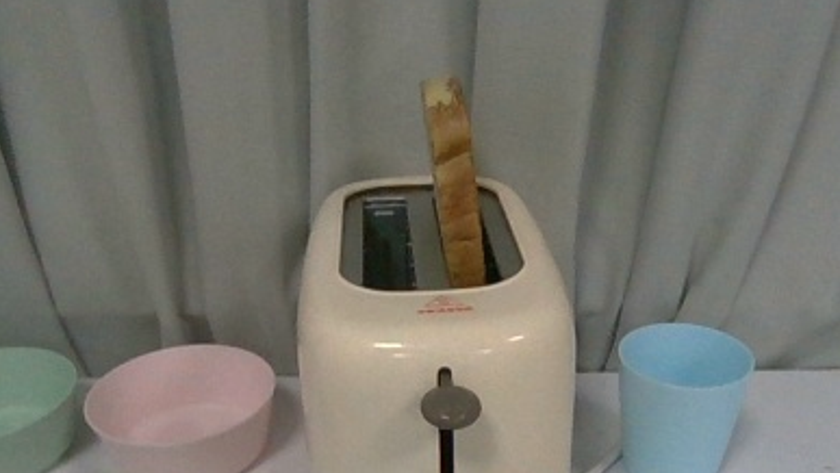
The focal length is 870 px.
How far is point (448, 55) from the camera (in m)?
0.510
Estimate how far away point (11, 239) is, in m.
0.564
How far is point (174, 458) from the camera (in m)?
0.505
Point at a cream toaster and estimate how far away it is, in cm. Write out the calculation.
Location: (437, 387)
Edges: (302, 390), (571, 390)
Apparent size = 571 - 302 = 269 px
Real size ≈ 12.0 cm
Distance = focal length × real size / apparent size = 870 × 12.0 / 269 = 38.8 cm
